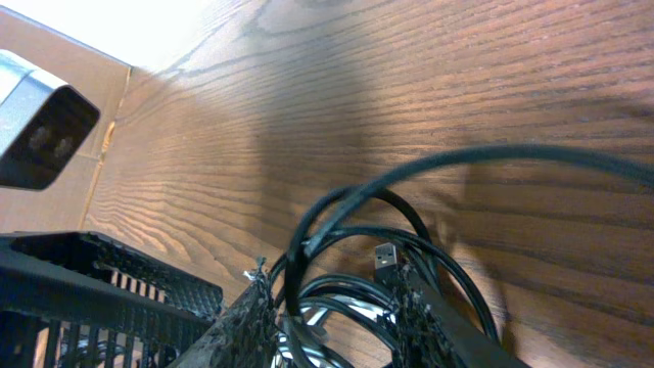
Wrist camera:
Query: Report the depth value at the spot at pixel (382, 168). In cm, please. Format: JSON
Result: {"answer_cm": 18.6}
Query: Can you measure the spot at pixel (324, 244) to the spot at pixel (429, 315) (cm)? Format: JSON
Result: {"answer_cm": 12.8}
Query: which one closer to camera, the spot at pixel (578, 346) or the spot at pixel (499, 285)? Format: JSON
Result: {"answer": "spot at pixel (578, 346)"}
Query: When you look at this photo, can you tell me which of the two, the spot at pixel (130, 191) or the spot at pixel (324, 244), is positioned farther away from the camera that took it? Format: JSON
Result: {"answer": "spot at pixel (130, 191)"}
Query: Which has more distance from the camera: the spot at pixel (597, 208) or the spot at pixel (429, 315)? Format: JSON
Result: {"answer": "spot at pixel (597, 208)"}
